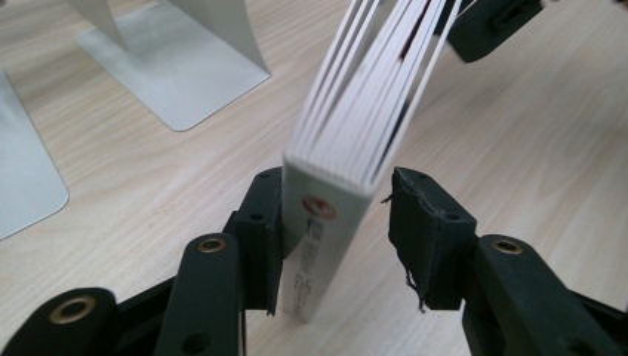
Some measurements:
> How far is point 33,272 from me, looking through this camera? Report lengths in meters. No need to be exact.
approximately 0.16 meters
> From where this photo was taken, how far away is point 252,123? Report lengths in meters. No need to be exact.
approximately 0.22 meters
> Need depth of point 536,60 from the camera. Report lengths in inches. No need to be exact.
approximately 12 inches
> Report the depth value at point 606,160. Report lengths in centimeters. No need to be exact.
approximately 24 centimeters
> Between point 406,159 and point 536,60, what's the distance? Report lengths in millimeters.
approximately 194 millimeters
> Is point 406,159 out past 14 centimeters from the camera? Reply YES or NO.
YES
